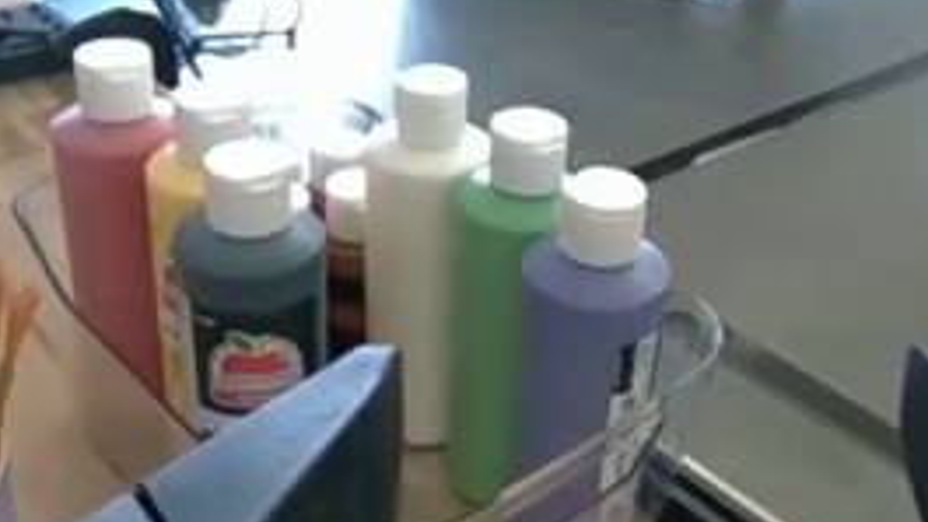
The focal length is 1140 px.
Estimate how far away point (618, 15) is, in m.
3.318
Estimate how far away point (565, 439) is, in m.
0.390
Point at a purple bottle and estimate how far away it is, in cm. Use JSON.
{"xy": [597, 271], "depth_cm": 36.6}
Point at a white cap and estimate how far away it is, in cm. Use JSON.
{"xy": [604, 197], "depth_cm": 36.1}
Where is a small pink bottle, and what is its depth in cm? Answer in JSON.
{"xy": [113, 127], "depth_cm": 42.0}
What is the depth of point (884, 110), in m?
2.937
